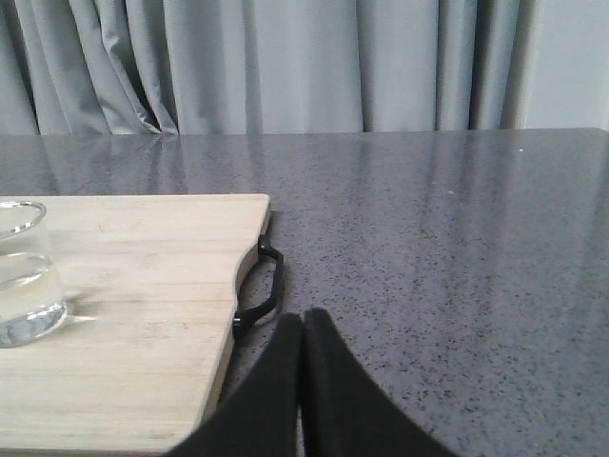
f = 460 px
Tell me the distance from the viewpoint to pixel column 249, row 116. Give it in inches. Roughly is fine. I'd estimate 30 in.
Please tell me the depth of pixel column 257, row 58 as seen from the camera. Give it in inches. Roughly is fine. It's 29 in away.
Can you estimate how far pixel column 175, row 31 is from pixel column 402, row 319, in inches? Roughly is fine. Estimated: 22 in.
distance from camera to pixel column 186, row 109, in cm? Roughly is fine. 73 cm or so.
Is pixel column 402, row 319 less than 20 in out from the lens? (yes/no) Yes
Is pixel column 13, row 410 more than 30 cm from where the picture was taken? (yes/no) No
